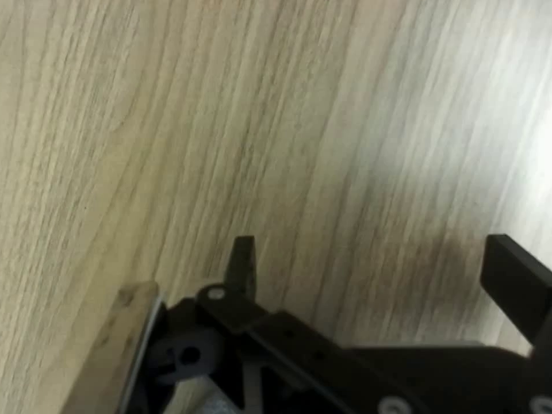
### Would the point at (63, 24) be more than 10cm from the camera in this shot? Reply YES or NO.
YES.

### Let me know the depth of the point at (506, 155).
17cm.

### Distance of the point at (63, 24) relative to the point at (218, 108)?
10cm.

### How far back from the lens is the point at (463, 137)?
18cm.

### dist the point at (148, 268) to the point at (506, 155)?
17cm.

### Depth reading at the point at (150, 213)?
21cm.

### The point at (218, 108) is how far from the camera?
20cm.

